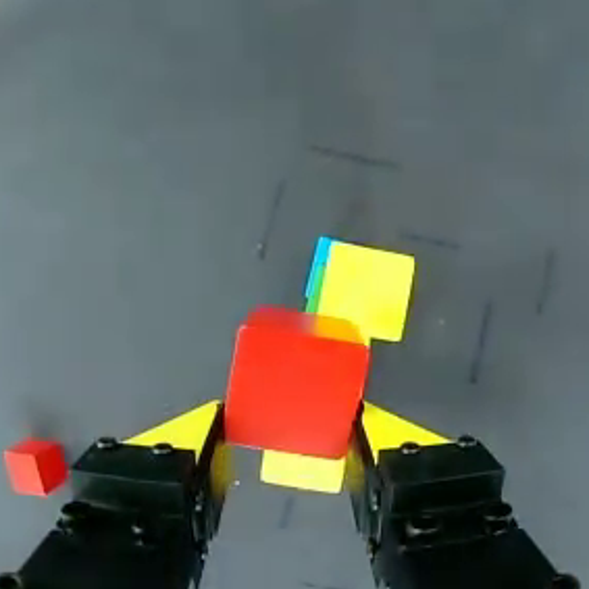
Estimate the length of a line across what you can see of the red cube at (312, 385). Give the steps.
True size ≈ 3.0 cm
Endpoints: (232, 372), (363, 394)
Size in pixels = √((363 − 232)² + (394 − 372)²) = 133 px
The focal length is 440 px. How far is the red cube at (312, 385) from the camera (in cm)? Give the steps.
Distance = focal length × true size ÷ size in pixels = 440 × 3.0 ÷ 133 = 9.9 cm
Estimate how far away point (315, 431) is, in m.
0.096
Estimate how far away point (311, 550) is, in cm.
22.7
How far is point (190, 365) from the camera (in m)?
0.243
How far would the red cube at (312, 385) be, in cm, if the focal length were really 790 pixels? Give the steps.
Distance = focal length × true size ÷ size in pixels = 790 × 3.0 ÷ 133 = 17.8 cm
